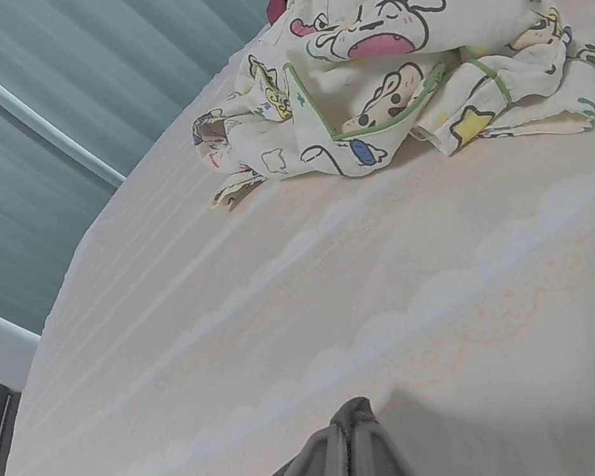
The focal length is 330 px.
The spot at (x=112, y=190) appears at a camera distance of 155.3 centimetres.
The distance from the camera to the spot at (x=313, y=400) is 12.8 centimetres.
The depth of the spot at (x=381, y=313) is 12.8 centimetres.
